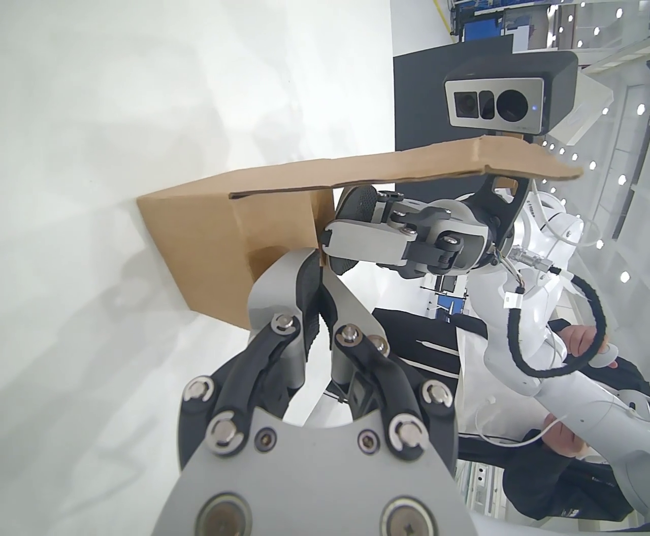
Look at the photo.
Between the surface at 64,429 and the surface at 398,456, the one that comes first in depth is the surface at 398,456.
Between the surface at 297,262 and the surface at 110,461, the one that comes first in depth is the surface at 297,262.
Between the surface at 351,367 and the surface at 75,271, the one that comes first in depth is the surface at 351,367.
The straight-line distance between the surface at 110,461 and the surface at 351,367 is 16.8 centimeters.
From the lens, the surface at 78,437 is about 11.9 centimeters away.
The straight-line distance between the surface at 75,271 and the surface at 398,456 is 15.6 centimeters.
